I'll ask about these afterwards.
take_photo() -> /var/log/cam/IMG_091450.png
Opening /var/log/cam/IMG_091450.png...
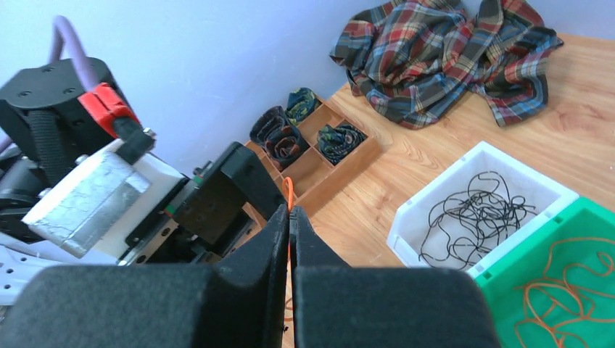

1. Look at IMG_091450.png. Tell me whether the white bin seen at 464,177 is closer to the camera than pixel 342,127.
Yes.
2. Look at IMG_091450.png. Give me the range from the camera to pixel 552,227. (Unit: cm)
30.7 cm.
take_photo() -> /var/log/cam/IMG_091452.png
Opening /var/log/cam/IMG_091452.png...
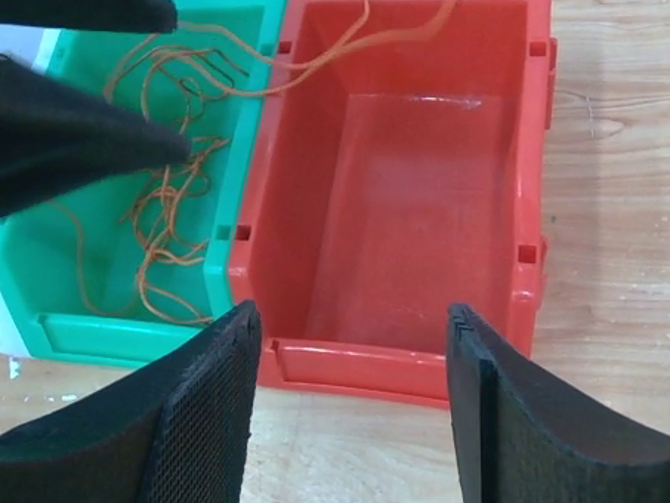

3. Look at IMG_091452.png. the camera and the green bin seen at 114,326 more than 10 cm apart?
Yes.
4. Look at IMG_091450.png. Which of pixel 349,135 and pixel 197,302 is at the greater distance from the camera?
Pixel 349,135.
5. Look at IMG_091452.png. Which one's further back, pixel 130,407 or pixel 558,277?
Pixel 558,277.
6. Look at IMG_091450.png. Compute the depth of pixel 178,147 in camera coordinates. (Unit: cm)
69.3 cm.
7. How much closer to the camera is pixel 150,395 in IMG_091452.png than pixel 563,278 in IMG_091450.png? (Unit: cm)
24.3 cm.
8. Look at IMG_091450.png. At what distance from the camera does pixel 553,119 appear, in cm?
44.9 cm.
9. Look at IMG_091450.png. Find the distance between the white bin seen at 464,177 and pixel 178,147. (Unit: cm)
57.2 cm.
